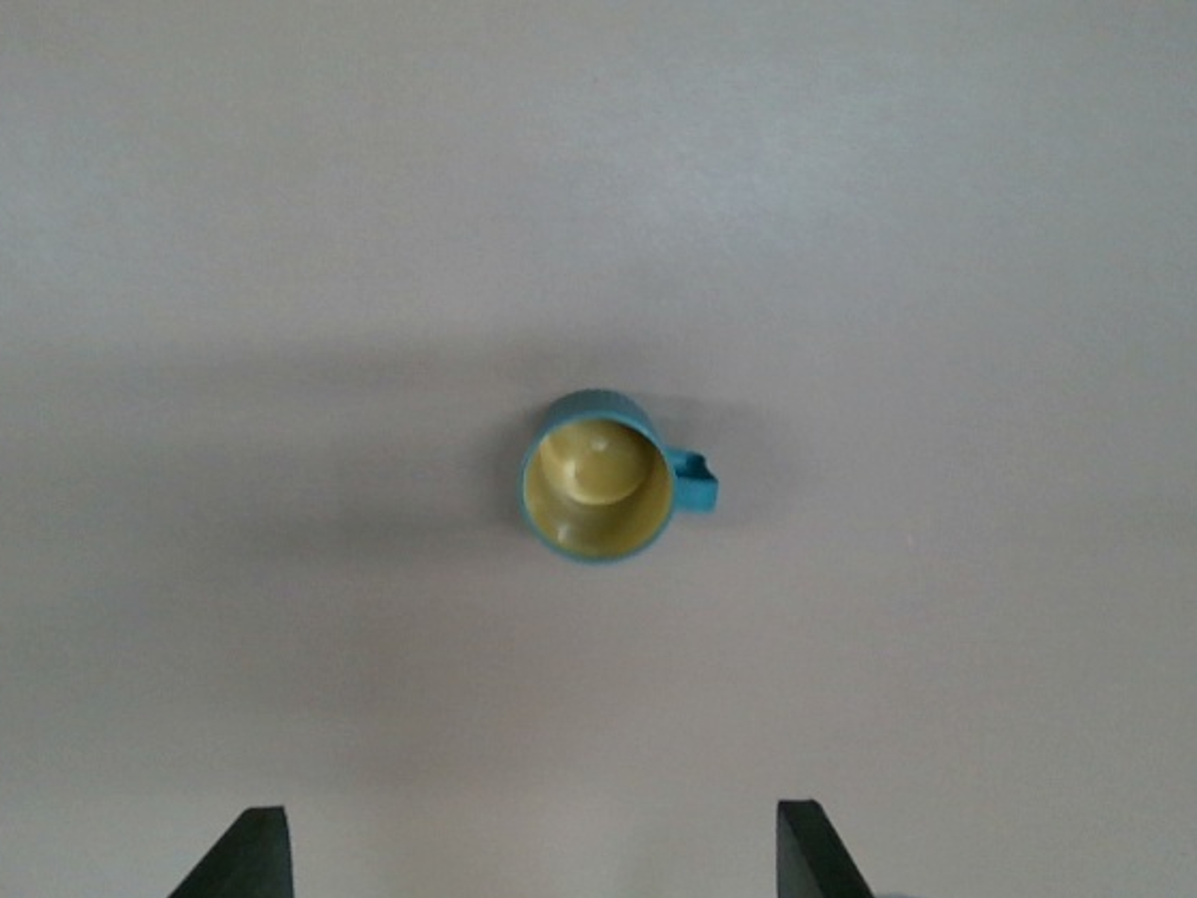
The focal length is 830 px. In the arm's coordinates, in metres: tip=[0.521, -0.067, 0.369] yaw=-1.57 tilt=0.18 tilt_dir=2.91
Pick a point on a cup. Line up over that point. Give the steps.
Cup: pixel (605, 486)
Going straight down, the gripper lands at: (588, 444)
Error right in the picture ≈ 0.011 m
Error up in the picture ≈ -0.027 m
Picture right, in the arm's axes = (cos(yaw), sin(yaw)) = (cos(-1.57), sin(-1.57)) = (0.001, -1.000)
Picture up, in the arm's axes = (-sin(yaw), cos(yaw)) = (1.000, 0.001)
Move = error right × picture right + error up × picture up = 0.011 × (0.001, -1.000) + (-0.027) × (1.000, 0.001) = (-0.027, -0.011) m
New position = tip + move = (0.521, -0.067) + (-0.027, -0.011) = (0.494, -0.078) m
Distance to move = √((-0.027)² + (-0.011)²) = 0.029 m
Lined up before moving (within 0.02 m)? 0.029 ≥ 0.02, so no
